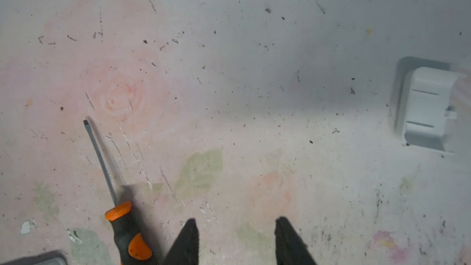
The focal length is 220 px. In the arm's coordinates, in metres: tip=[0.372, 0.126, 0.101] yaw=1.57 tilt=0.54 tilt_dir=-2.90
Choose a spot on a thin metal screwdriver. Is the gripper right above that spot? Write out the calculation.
Thin metal screwdriver: pixel (88, 126)
Spot straight below the gripper: (246, 175)
Offset right in the picture ≈ -0.139 m
Offset up in the picture ≈ 0.038 m
Picture right, in the arm's axes = (cos(yaw), sin(yaw)) = (cos(1.57), sin(1.57)) = (0.001, 1.000)
Picture up, in the arm's axes = (-sin(yaw), cos(yaw)) = (-1.000, 0.001)
Move = offset right · picture right + offset up · picture up = -0.139 · (0.001, 1.000) + 0.038 · (-1.000, 0.001) = (-0.038, -0.139) m
Target = tip + move = (0.372, 0.126) + (-0.038, -0.139) = (0.334, -0.013) m
Distance to move = √((-0.038)² + (-0.139)²) = 0.144 m
Lined up (within 0.02 m)? 0.144 ≥ 0.02, so no
